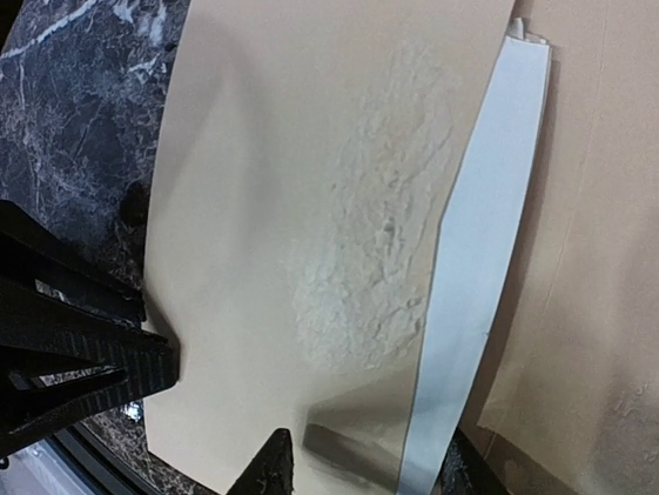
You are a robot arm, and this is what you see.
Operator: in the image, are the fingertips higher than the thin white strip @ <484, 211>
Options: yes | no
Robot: no
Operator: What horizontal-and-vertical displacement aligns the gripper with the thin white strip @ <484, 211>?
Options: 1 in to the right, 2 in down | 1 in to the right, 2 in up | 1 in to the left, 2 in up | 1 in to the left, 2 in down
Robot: 1 in to the right, 2 in up
